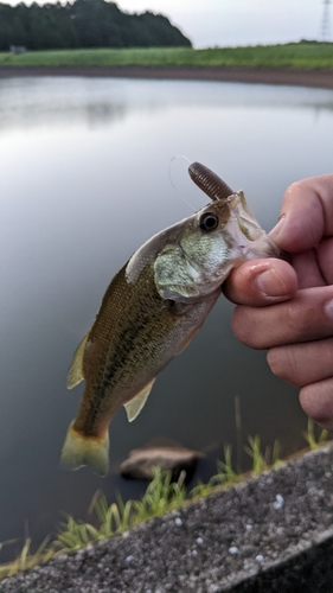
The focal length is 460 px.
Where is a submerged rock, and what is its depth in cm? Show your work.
Position in the image: (160, 459)
Edge pixels: (120, 465), (202, 458)
Size in pixels = √((202 − 120)² + (465 − 458)²) = 82 px
Physical size ≈ 38.0 cm
Distance = focal length × physical size ÷ size in pixels = 460 × 38.0 ÷ 82 = 213.2 cm
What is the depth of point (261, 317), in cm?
115.6
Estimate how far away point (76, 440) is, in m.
1.361
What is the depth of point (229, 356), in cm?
264.8
